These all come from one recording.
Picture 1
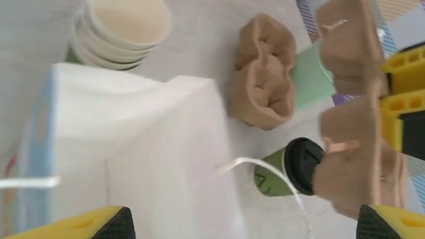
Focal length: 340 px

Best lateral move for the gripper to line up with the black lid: right.
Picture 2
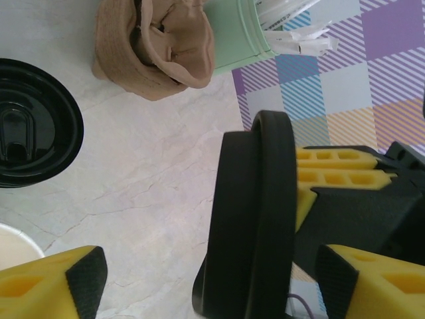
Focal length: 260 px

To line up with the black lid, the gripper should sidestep left.
